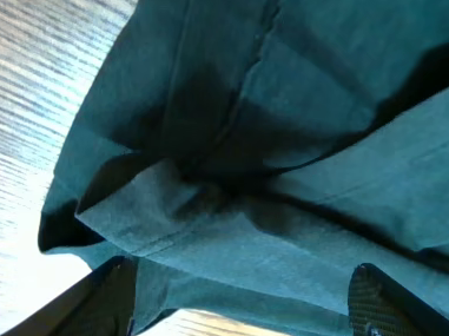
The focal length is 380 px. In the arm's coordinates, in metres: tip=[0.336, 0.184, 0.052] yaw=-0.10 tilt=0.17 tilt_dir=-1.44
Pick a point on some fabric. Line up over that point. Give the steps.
Fabric: at (336, 122)
Where the gripper would land: (237, 144)
Error right in the image ≈ 0.036 m
Error up in the image ≈ 0.009 m
Image right, in the arm's axes = (cos(yaw), sin(yaw)) = (cos(-0.10), sin(-0.10)) = (0.995, -0.100)
Image up, in the arm's axes = (-sin(yaw), cos(yaw)) = (0.100, 0.995)
Move = error right * image right + error up * image up = 0.036 * (0.995, -0.100) + 0.009 * (0.100, 0.995) = (0.037, 0.005) m
Goal = tip + move = (0.336, 0.184) + (0.037, 0.005) = (0.373, 0.189) m
Distance to move = sqrt(0.037^2 + 0.005^2) = 0.037 m
Already lined up (within 0.02 m)? 0.037 >= 0.02, so no
